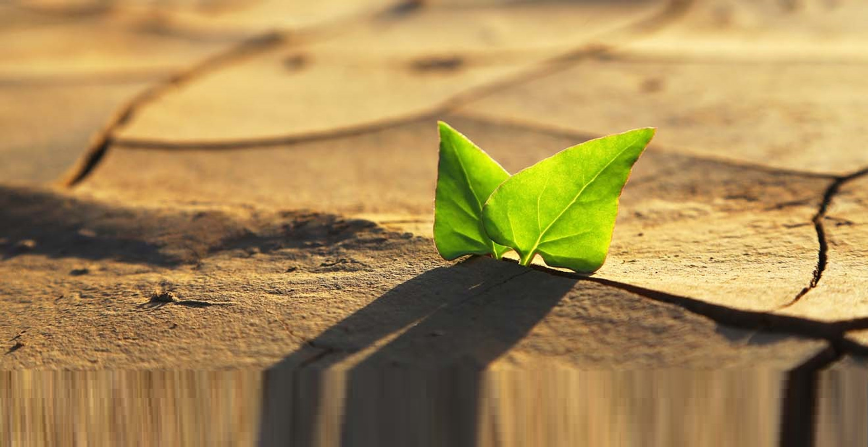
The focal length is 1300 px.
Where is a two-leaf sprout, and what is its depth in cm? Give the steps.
Location: (533, 201)
Edge pixels: (434, 212), (621, 189)
Span in the image = √((621 − 434)² + (212 − 189)²) = 188 px
True span ≈ 4.5 cm
Distance = focal length × true span ÷ span in the image = 1300 × 4.5 ÷ 188 = 31.1 cm
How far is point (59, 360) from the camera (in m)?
0.30
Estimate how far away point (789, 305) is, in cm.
29.6
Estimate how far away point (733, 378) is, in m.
0.28
